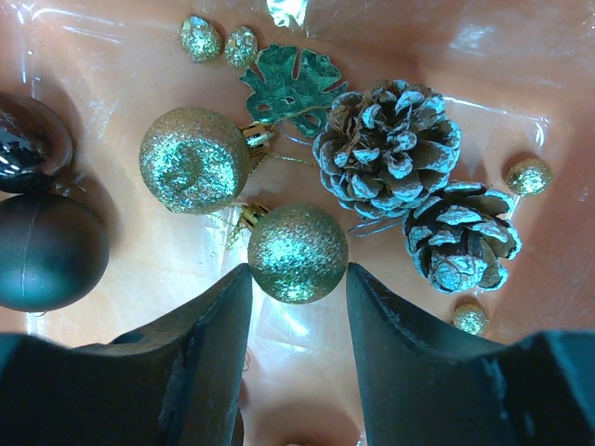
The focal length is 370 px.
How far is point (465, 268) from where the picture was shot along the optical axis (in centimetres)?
11.3

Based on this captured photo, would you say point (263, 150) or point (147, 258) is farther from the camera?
point (147, 258)

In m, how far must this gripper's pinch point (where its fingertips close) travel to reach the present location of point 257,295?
0.04

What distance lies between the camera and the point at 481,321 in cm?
15.6

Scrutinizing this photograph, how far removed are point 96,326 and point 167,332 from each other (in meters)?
0.14

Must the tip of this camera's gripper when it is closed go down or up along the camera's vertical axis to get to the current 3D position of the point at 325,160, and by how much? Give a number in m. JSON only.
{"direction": "up", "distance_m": 0.039}

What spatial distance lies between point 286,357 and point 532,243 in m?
0.13

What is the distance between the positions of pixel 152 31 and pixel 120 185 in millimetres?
66

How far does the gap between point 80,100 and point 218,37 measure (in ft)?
0.22

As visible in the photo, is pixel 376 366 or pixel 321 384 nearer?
pixel 376 366

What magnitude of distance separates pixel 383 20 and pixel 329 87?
0.03 metres

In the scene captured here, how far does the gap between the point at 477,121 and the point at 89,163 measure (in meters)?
0.16

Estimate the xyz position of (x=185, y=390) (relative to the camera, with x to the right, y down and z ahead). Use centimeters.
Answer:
(-2.1, 3.0, 6.6)

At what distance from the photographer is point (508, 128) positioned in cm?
13.6

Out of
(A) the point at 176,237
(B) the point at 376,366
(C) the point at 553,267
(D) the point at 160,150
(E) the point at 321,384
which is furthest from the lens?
(E) the point at 321,384

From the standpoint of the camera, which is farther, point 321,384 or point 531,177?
point 321,384

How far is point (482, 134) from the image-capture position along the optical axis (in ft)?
0.45

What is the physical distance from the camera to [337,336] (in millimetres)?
184

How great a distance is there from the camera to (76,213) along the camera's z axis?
0.463 ft

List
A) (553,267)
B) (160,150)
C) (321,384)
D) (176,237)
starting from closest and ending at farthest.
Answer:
1. (160,150)
2. (553,267)
3. (176,237)
4. (321,384)

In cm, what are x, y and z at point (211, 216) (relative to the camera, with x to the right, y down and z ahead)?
(-3.9, -0.5, 16.0)

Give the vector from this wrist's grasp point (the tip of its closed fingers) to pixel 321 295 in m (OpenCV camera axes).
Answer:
(0.009, 0.006, -0.014)

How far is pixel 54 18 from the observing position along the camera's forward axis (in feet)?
0.46

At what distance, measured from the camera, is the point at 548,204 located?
0.14 m

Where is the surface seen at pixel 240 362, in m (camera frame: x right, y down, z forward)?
(-0.020, 0.045, 0.120)

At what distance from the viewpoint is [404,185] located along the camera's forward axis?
0.10 metres

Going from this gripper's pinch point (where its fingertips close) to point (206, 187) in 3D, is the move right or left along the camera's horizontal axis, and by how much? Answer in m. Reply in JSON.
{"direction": "left", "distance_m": 0.030}
